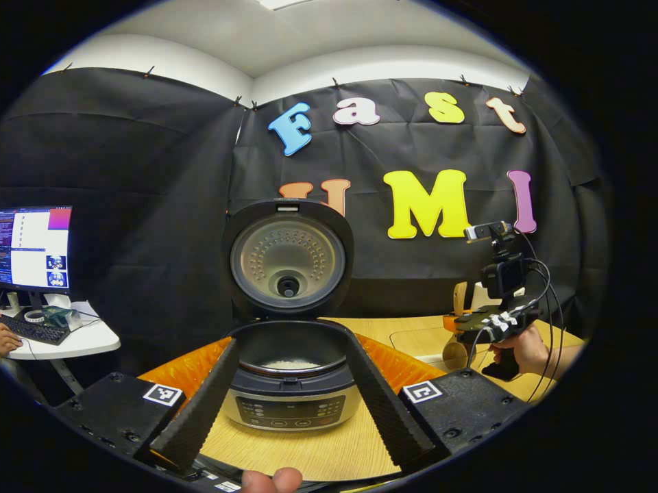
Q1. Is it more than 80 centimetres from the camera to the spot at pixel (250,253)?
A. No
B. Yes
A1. A

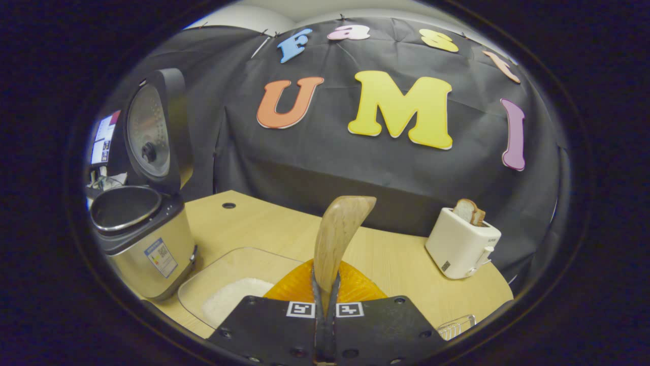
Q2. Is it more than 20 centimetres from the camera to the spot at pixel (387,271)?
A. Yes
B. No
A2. A

